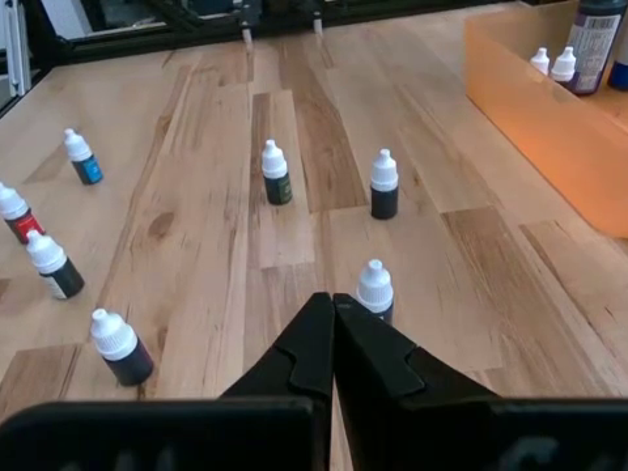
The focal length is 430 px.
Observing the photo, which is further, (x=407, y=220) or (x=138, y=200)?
(x=138, y=200)

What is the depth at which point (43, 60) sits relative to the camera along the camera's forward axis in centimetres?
61.6

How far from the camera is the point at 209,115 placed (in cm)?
44.8

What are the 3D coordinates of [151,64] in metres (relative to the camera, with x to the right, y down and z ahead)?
(-0.233, -0.244, 0.598)

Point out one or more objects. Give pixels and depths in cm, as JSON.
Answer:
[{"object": "orange tray", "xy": [577, 118], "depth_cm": 26.0}]

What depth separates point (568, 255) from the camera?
10.06 inches

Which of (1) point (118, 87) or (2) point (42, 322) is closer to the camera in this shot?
(2) point (42, 322)

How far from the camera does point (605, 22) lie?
1.171 feet

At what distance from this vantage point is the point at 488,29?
1.270 feet

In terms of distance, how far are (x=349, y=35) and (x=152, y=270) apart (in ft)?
1.56

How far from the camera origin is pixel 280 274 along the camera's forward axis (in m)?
0.26

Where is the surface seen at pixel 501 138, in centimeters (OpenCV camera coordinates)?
(15.4, -8.0, 36.1)

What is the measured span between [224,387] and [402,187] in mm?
192

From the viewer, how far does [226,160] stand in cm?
37.5

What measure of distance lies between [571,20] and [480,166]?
180 millimetres

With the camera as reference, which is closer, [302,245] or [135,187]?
[302,245]

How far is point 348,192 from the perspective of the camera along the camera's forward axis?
32.2 cm

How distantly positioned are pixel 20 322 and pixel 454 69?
468 millimetres
